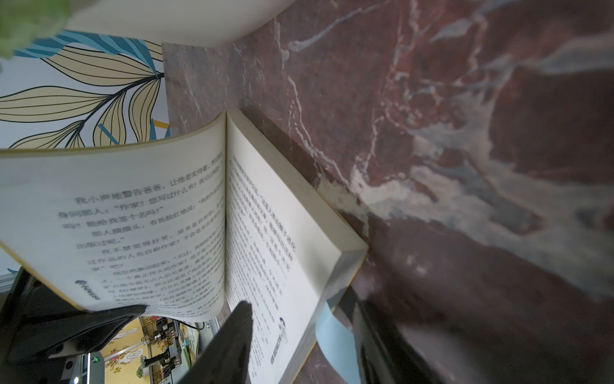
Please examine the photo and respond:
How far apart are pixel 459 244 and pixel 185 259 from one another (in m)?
0.174

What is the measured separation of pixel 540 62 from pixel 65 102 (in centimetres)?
72.0

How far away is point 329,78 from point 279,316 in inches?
5.08

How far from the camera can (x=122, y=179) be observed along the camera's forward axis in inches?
4.31

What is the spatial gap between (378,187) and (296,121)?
0.189 ft

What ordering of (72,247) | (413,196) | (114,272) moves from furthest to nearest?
1. (114,272)
2. (72,247)
3. (413,196)

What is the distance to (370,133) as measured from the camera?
0.080m

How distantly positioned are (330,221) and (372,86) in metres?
0.052

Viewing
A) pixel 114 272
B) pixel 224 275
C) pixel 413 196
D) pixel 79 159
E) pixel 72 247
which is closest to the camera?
pixel 413 196

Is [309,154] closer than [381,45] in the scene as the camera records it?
No

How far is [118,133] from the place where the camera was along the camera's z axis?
55.3 centimetres

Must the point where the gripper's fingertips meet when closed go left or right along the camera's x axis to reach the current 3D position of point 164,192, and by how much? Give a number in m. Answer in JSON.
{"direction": "left", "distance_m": 0.080}

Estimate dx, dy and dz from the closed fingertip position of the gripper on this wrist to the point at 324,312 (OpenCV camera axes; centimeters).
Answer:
(1.1, 0.6, 1.1)

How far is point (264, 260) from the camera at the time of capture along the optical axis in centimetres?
14.1

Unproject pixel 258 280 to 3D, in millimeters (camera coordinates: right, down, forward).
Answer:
(-31, 62, 155)

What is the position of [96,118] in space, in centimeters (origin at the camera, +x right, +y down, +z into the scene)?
(-48.9, -15.4, 51.3)

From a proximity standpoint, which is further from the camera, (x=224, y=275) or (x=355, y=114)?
(x=224, y=275)

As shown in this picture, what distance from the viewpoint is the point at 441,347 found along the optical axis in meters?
0.071

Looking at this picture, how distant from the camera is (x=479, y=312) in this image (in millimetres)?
61

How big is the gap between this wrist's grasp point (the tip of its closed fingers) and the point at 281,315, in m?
0.046

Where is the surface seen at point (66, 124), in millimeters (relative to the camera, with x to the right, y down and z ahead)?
(-533, -136, 489)

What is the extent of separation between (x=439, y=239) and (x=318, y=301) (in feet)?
0.189

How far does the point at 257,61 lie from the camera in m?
0.139

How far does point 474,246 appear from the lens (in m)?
0.059

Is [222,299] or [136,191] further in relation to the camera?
[222,299]

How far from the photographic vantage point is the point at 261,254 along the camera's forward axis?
14.3cm

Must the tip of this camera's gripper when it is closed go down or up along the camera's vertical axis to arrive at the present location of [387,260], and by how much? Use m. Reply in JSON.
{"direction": "up", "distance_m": 0.025}
